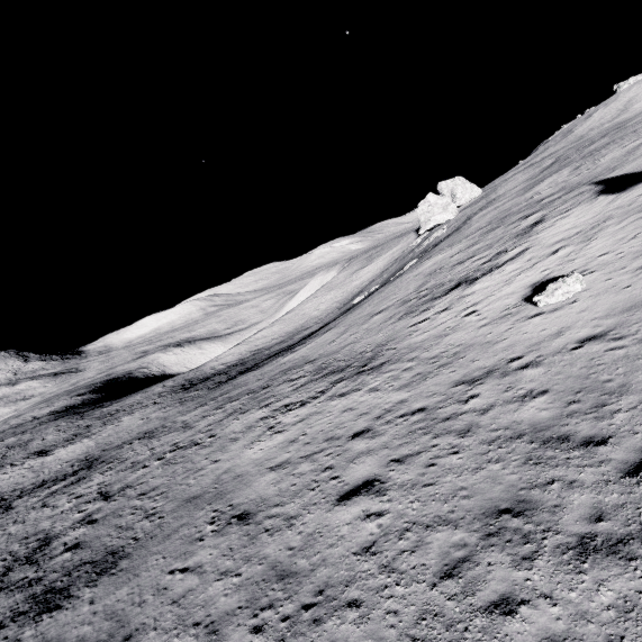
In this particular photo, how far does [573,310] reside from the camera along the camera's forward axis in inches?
514

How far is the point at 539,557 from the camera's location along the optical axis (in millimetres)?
6469

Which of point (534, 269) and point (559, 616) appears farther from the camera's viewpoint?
point (534, 269)

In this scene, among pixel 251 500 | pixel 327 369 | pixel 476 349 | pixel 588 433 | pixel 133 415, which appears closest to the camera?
pixel 588 433

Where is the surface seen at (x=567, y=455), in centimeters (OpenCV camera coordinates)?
(550, 300, 801)

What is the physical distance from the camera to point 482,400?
11474 mm

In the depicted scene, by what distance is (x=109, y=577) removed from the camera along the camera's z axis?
43.5ft

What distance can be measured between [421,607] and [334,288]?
7176cm

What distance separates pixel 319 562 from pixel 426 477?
11.2 feet

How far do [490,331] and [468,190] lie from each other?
6161 cm

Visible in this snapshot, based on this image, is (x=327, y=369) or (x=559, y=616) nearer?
(x=559, y=616)

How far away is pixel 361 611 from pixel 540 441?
555 cm

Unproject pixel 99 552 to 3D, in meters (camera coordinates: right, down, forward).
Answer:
(-9.07, 9.47, 15.41)

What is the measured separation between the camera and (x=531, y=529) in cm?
699

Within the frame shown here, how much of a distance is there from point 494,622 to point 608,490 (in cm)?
326

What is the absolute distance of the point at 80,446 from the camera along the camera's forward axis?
44.8 metres

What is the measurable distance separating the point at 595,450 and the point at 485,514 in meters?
2.77

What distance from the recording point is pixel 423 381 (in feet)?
48.5

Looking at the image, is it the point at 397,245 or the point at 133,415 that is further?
the point at 397,245

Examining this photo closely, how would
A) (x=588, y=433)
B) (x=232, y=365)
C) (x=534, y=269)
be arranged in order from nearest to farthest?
(x=588, y=433) → (x=534, y=269) → (x=232, y=365)

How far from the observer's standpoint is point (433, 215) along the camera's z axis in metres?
59.8

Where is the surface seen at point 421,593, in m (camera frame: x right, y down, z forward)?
(1.92, 5.19, 7.04)

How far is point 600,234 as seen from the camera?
56.3 feet
